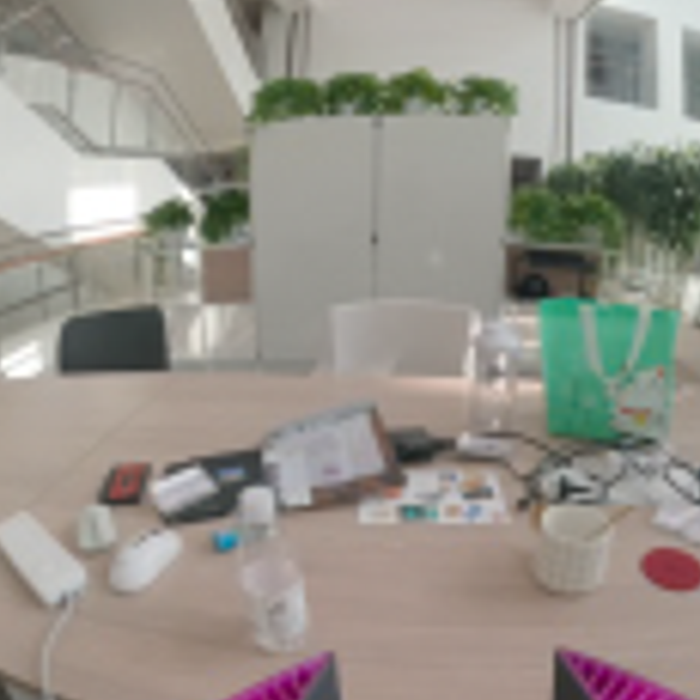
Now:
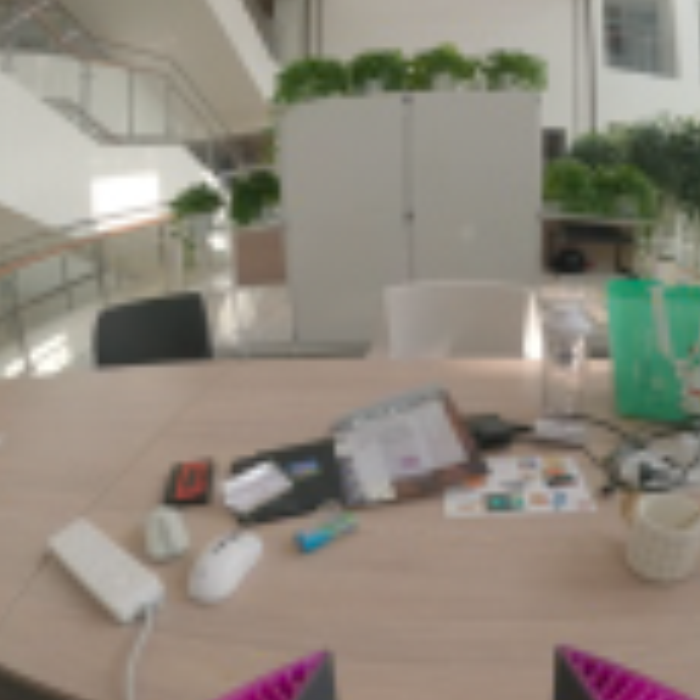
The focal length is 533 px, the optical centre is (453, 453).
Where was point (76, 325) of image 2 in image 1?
[46, 334]
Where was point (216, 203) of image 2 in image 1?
[186, 219]
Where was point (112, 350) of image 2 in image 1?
[74, 357]
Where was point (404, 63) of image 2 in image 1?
[379, 87]
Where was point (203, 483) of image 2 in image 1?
[137, 485]
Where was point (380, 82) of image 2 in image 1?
[353, 104]
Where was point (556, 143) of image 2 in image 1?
[531, 171]
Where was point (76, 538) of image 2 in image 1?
[15, 529]
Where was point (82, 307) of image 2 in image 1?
[55, 317]
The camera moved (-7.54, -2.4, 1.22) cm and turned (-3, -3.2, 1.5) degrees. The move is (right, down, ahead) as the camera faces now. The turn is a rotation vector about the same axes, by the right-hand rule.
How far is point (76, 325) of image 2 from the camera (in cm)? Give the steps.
Match in image 1: (46, 334)
Lens distortion: too large to triangulate
Depth by eye: about 339.6 cm
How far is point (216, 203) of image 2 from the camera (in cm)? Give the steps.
Match in image 1: (186, 219)
Lens distortion: too large to triangulate
Depth by eye: about 282.4 cm
